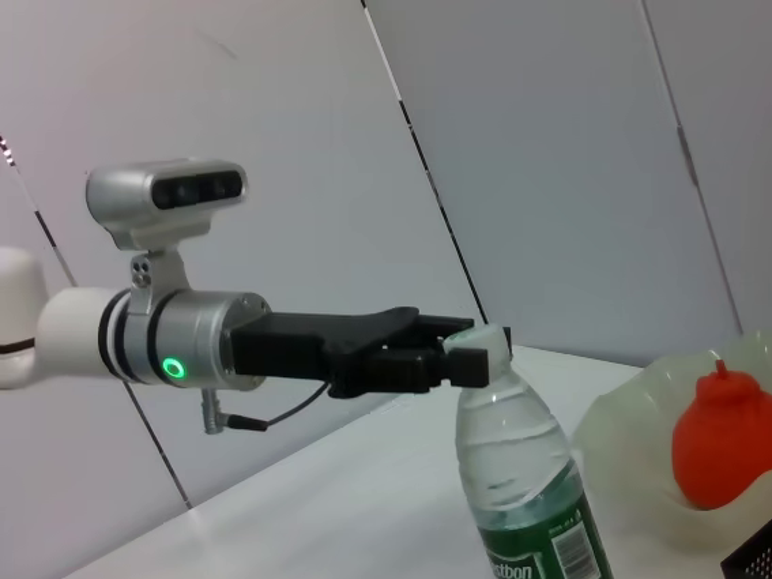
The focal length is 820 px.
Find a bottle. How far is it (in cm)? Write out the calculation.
Location: (519, 469)
Edge pixels: (473, 513), (580, 478)
Size in pixels = sqrt((580 - 473)**2 + (513 - 478)**2) = 113 px
Physical size ~ 5.8 cm
Distance = focal length * physical size / size in pixels = 820 * 5.8 / 113 = 42.1 cm
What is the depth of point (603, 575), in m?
0.432
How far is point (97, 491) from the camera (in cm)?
86.0
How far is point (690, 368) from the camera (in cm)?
61.6
